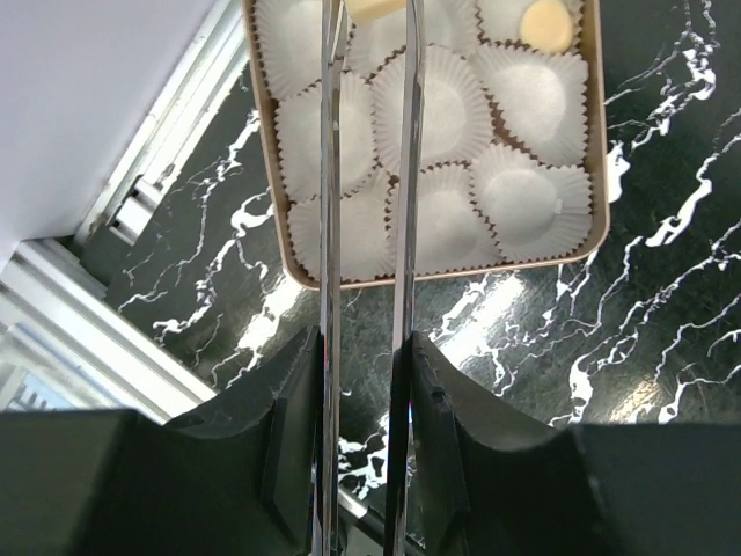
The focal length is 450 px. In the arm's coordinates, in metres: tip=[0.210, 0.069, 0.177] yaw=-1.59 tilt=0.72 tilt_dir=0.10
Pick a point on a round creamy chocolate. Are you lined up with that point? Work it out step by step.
Round creamy chocolate: pixel (547, 21)
Where the gripper would land if lowered straight down: (390, 286)
Offset right in the picture ≈ 0.082 m
Offset up in the picture ≈ 0.146 m
Picture right, in the arm's axes = (cos(yaw), sin(yaw)) = (cos(-1.59), sin(-1.59)) = (-0.019, -1.000)
Picture up, in the arm's axes = (-sin(yaw), cos(yaw)) = (1.000, -0.019)
Move = offset right · picture right + offset up · picture up = 0.082 · (-0.019, -1.000) + 0.146 · (1.000, -0.019) = (0.144, -0.085) m
Goal = tip + move = (0.210, 0.069) + (0.144, -0.085) = (0.354, -0.016) m
Length of the move = √(0.144² + (-0.085)²) = 0.167 m
Lined up (within 0.02 m)? 0.167 ≥ 0.02, so no
